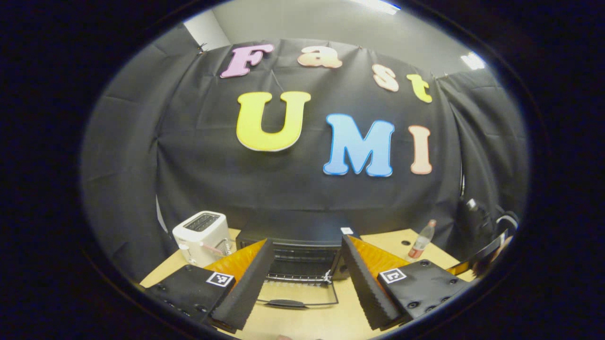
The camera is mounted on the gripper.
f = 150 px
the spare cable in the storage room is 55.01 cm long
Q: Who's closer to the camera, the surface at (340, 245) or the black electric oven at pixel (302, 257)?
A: the surface at (340, 245)
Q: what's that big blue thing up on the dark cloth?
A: it's a blue letter m.
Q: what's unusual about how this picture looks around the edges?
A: round fisheye view with dark edges
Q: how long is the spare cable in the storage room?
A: 55.01 cm
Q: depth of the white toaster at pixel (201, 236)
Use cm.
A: 34.2 centimeters
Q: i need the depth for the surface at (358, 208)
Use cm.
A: 67.4 centimeters
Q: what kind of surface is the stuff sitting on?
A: a light wooden tabletop
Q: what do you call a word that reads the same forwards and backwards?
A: it's called a palindrome.
